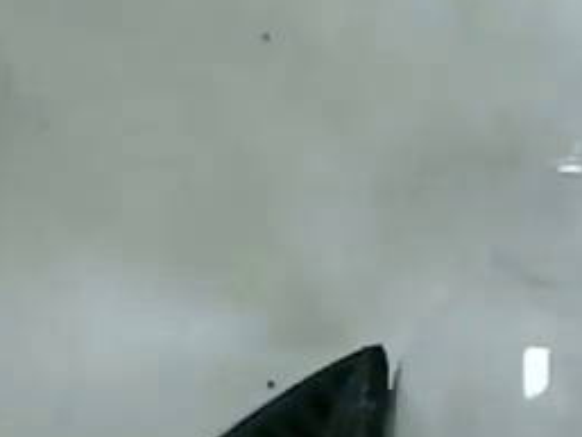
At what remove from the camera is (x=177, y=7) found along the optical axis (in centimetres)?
12.4

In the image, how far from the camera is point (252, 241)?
133 millimetres

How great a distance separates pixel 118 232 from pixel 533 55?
0.185 ft

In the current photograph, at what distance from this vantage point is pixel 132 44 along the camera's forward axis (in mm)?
126

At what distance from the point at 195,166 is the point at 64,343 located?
31 millimetres

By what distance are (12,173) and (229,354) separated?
3.5 cm

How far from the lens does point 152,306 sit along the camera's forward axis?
13.8cm

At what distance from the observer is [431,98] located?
0.123 metres

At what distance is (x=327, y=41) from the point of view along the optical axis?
0.122 metres

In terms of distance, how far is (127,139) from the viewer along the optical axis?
130 millimetres

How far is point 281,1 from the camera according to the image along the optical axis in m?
0.121

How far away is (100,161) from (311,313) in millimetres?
32

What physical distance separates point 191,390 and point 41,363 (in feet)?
0.065

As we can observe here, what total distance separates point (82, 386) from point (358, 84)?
0.057 meters

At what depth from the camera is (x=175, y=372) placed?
5.55 inches

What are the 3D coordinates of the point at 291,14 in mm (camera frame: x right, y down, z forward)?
(0, -24, 122)

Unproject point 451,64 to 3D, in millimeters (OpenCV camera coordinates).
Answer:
(19, -18, 121)

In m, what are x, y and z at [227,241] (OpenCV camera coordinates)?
(-0.008, 0.003, 0.133)
